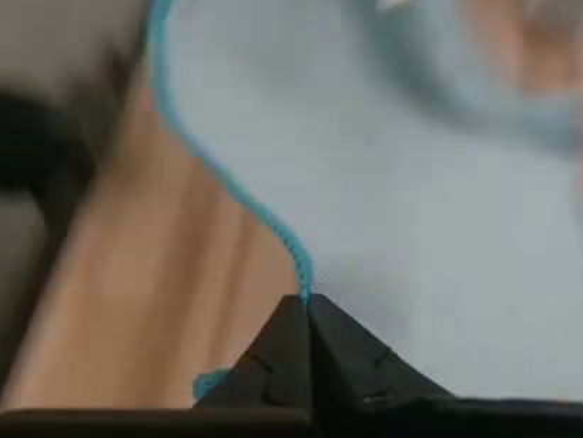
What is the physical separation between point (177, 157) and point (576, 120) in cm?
36.9

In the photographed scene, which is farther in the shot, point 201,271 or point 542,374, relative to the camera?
point 542,374

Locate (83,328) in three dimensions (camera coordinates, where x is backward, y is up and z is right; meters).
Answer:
(-0.260, -0.064, -0.122)

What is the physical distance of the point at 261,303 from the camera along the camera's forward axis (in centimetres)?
29.6

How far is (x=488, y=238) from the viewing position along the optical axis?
36.4cm

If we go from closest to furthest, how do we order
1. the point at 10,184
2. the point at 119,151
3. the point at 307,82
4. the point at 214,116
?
the point at 10,184 → the point at 119,151 → the point at 214,116 → the point at 307,82

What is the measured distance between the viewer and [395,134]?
38.6 centimetres

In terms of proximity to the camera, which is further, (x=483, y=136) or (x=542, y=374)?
(x=483, y=136)

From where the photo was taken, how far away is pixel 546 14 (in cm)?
49.6

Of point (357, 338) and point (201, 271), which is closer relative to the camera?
point (357, 338)

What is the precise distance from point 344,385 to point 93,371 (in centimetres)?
22.6

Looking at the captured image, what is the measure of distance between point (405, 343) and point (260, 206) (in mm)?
134

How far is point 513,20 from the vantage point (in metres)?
0.495

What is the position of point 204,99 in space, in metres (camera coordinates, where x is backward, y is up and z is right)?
(-0.353, 0.091, -0.067)

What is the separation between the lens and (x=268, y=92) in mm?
371

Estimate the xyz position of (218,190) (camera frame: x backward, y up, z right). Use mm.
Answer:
(-322, 20, -51)

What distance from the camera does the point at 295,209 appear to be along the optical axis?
33.2cm

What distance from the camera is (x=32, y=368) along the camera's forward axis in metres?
0.244

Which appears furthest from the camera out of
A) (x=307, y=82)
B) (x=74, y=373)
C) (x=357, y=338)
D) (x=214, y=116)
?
(x=307, y=82)

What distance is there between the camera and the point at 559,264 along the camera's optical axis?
14.65 inches

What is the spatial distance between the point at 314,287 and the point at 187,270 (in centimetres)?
8.4

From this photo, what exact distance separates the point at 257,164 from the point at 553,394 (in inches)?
10.08

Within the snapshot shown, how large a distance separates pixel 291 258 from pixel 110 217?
0.402 feet
